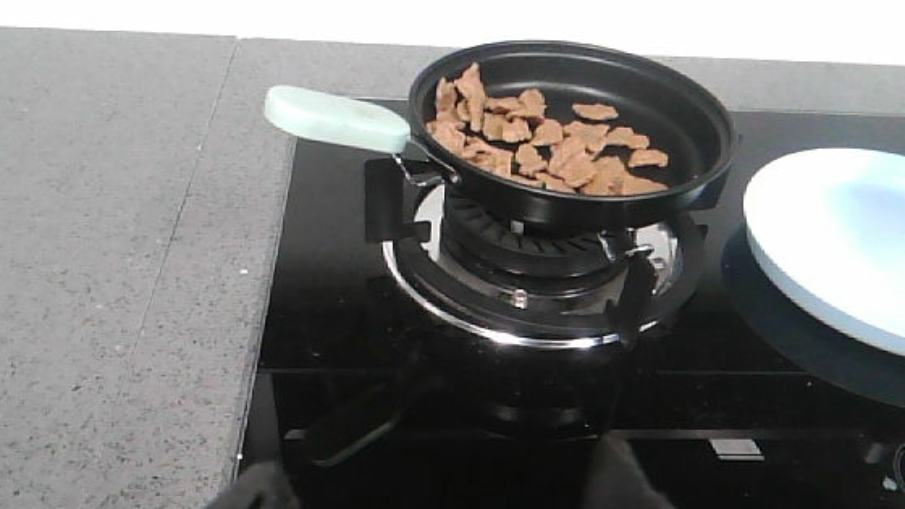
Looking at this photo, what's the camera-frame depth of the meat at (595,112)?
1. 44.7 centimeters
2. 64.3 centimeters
1.
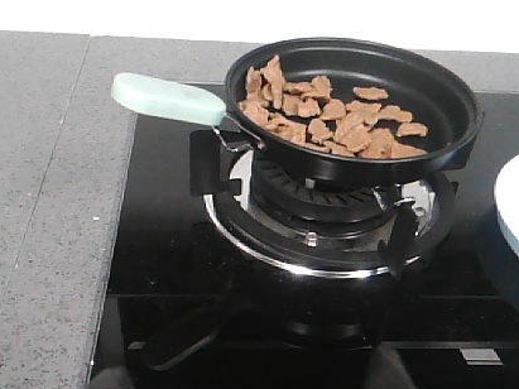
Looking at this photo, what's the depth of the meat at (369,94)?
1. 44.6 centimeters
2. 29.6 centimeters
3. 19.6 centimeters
1.
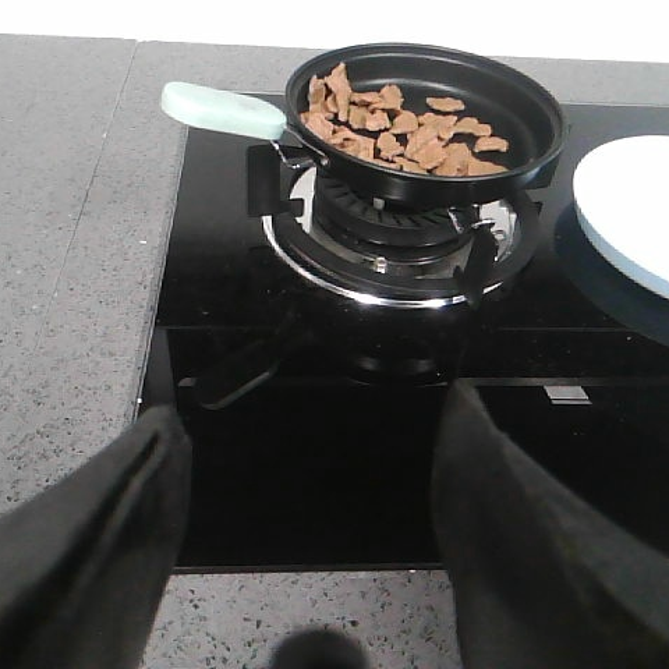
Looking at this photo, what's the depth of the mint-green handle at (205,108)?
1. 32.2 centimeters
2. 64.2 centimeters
1.
